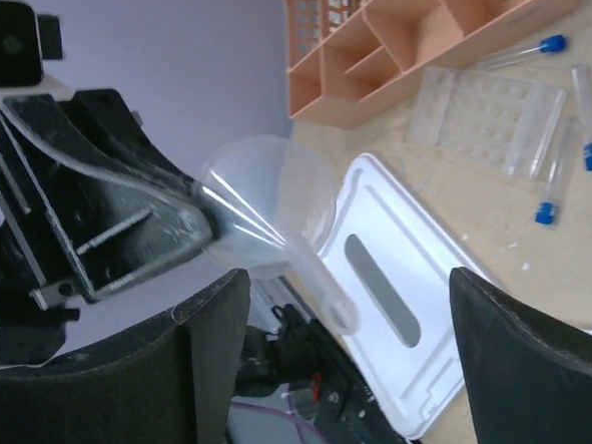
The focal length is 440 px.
Query: Which is the more distant of the point at (383, 349) and the point at (54, 158)?
Result: The point at (383, 349)
Query: What's the distance from my viewpoint to the point at (470, 377)? (Unit: cm)
Result: About 11.6 centimetres
Query: Tell me how far into the scene the point at (328, 10) sits, measured from the camera. (Unit: cm)
Result: About 51.1 centimetres
Query: How far apart are the point at (166, 11) and the point at (328, 10) in real space, point to point? (Unit: cm)
Result: About 26.6 centimetres
Query: What's the camera depth reading for the point at (166, 11)? (Unit: cm)
Result: About 65.1 centimetres
Query: Okay, how far behind the point at (581, 111) does the point at (343, 175) sit? (Unit: cm)
Result: About 29.0 centimetres
Query: Give an estimate of the distance between the point at (54, 158) and the point at (343, 175). (Unit: cm)
Result: About 43.4 centimetres
